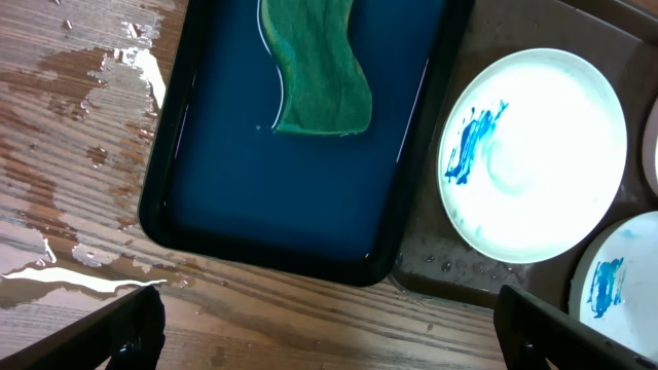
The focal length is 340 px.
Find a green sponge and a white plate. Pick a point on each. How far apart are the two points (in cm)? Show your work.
Green sponge: pixel (327, 96), depth ≈ 23.7 cm
White plate: pixel (531, 162), depth ≈ 30.6 cm
Offset in the image plane ≈ 19.2 cm
Depth offset = 30.6 - 23.7 = 6.9 cm
Distance = √(offset in the image plane² + depth offset²) = √(19.2² + 6.9²) = 20.4 cm
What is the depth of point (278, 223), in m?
0.27
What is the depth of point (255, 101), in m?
0.25
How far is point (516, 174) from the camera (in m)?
0.30
